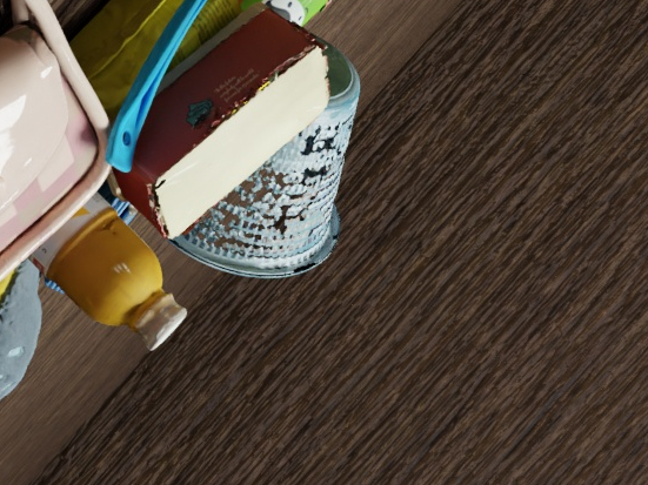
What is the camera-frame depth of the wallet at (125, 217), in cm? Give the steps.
Opposite edges: (115, 190), (52, 290)
Physical span across the line of sight ≈ 11.5 cm
Apparent span = √((115 - 52)² + (290 - 190)²) = 118 px
Focal length ≈ 1080 px
Depth = focal length × physical span / apparent span = 1080 × 11.5 / 118 = 105.3 cm
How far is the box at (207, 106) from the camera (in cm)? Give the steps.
Opposite edges: (125, 199), (313, 35)
Physical span across the line of sight ≈ 17.8 cm
Apparent span = √((313 - 125)² + (199 - 35)²) = 249 px
Depth = focal length × physical span / apparent span = 1080 × 17.8 / 249 = 77.2 cm
